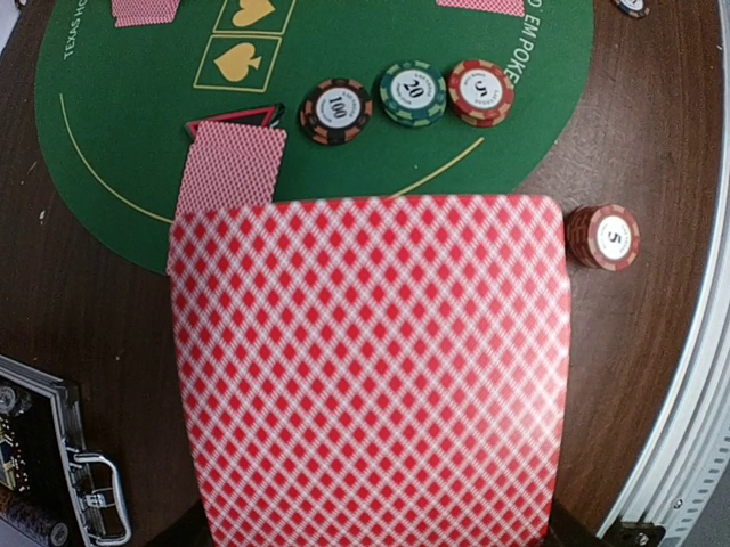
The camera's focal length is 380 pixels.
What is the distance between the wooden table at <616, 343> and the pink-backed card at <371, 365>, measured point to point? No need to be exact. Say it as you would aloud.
Twenty-four centimetres

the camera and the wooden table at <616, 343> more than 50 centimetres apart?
No

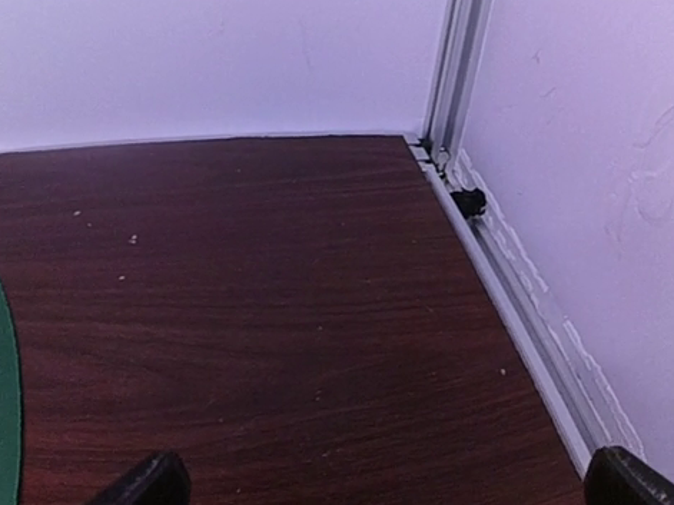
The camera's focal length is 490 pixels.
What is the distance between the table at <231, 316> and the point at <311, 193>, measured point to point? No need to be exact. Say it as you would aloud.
Thirteen centimetres

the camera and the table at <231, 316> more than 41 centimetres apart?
No

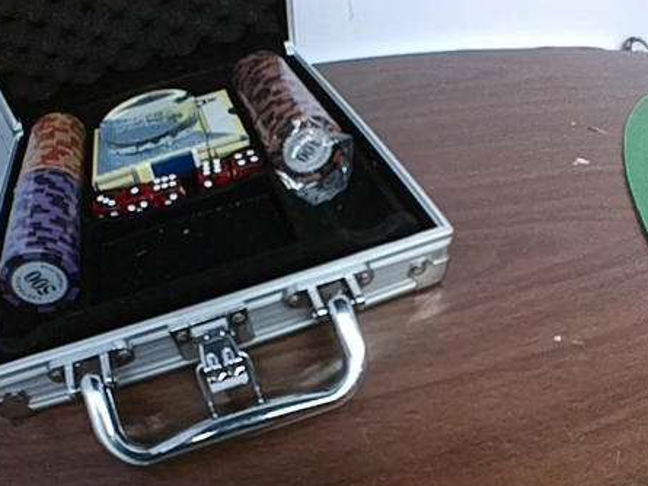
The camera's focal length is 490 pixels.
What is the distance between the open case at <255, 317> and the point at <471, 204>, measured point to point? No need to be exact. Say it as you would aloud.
Fourteen centimetres

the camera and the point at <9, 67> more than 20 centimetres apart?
Yes

